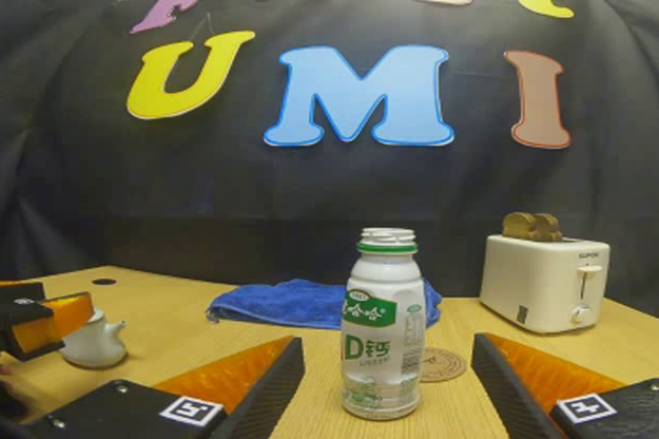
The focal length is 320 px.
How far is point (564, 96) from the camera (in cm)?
55.1
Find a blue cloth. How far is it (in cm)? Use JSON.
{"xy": [303, 304], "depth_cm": 50.0}
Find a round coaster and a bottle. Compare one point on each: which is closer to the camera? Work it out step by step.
Round coaster: at (443, 365), depth ≈ 33.4 cm
Bottle: at (387, 299), depth ≈ 21.3 cm
Depths: 21.3 < 33.4
Closer: bottle
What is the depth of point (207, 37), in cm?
56.9
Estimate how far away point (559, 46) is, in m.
0.528
